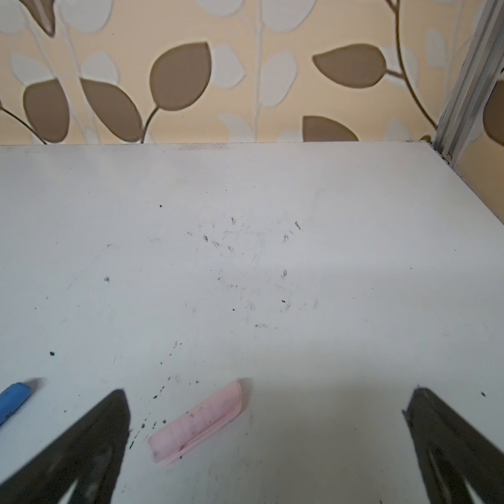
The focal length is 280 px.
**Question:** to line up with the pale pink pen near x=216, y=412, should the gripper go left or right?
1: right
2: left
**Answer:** 2

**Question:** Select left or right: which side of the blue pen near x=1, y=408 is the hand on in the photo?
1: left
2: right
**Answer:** 2

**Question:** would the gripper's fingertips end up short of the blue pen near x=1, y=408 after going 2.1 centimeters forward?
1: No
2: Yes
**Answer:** 2

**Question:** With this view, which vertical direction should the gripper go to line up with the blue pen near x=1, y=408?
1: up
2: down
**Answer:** 2

